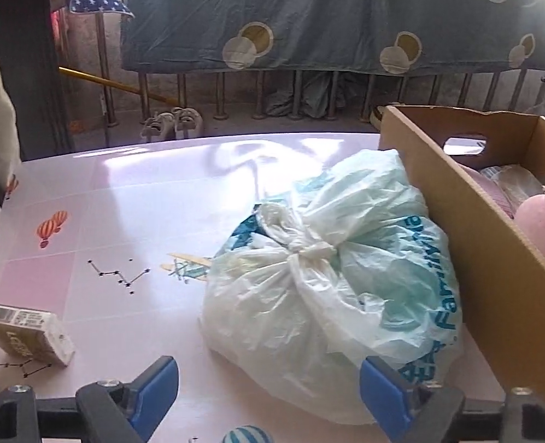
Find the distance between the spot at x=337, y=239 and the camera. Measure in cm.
approximately 30.8 centimeters
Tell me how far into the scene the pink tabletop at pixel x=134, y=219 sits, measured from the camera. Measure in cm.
approximately 46.3 centimeters
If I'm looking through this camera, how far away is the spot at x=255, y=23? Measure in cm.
approximately 132.5 centimeters
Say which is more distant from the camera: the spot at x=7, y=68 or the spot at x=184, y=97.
the spot at x=184, y=97
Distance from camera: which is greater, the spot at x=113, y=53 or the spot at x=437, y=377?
the spot at x=113, y=53
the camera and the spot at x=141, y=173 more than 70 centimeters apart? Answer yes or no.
no
